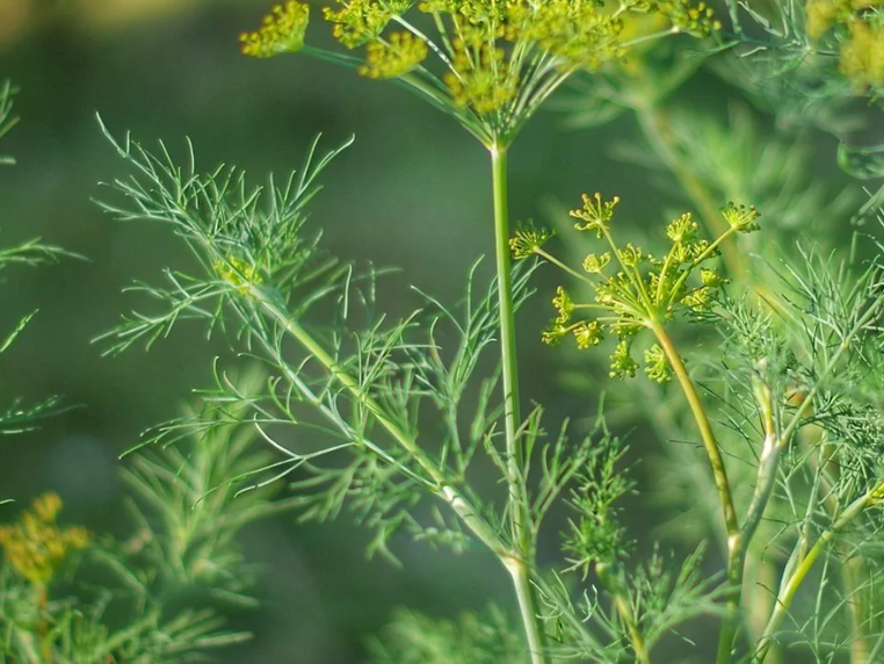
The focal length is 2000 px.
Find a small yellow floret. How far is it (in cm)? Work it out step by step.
Pixel: (40, 540)
Edges: (15, 569), (62, 504)
Apparent span = sqrt((62 - 15)^2 + (569 - 504)^2) = 80 px
True span ≈ 2.1 cm
Depth = focal length * true span / apparent span = 2000 * 2.1 / 80 = 52.5 cm
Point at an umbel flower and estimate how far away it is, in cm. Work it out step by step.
Pixel: (487, 33)
Edges: (245, 50), (712, 20)
Apparent span = sqrt((712 - 245)^2 + (50 - 20)^2) = 468 px
True span ≈ 10.9 cm
Depth = focal length * true span / apparent span = 2000 * 10.9 / 468 = 46.6 cm
